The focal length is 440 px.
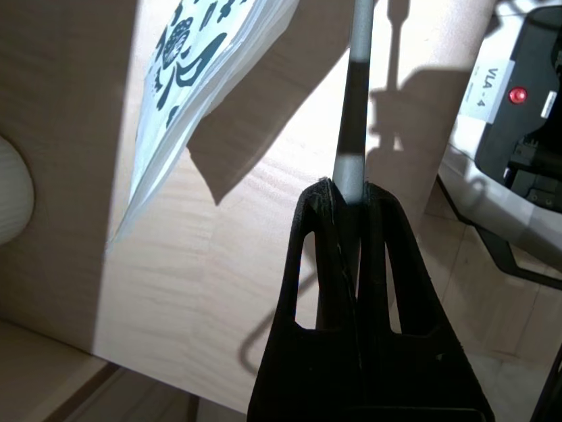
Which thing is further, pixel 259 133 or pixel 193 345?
pixel 193 345

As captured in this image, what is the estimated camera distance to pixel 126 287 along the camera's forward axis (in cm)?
32.9

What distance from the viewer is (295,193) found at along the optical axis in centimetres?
27.9

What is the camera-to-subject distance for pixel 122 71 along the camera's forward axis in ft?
0.950

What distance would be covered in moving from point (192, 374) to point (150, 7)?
10.06 inches

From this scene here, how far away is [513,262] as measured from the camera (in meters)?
0.759

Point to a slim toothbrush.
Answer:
(357, 97)

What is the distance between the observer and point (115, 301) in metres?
0.335

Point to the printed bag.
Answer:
(193, 49)

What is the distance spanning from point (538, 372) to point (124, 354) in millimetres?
1070

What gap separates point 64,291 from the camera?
34.5 cm

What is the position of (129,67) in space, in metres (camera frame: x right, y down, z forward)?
(-0.097, -0.092, 0.288)

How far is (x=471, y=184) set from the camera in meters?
0.731

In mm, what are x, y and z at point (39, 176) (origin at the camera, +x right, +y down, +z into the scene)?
(-173, -25, 326)

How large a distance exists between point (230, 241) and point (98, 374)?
0.502 feet

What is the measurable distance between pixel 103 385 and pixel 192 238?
0.146 metres

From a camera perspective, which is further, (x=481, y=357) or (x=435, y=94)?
(x=481, y=357)

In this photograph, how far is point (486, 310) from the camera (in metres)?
1.034

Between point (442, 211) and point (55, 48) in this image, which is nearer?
point (55, 48)
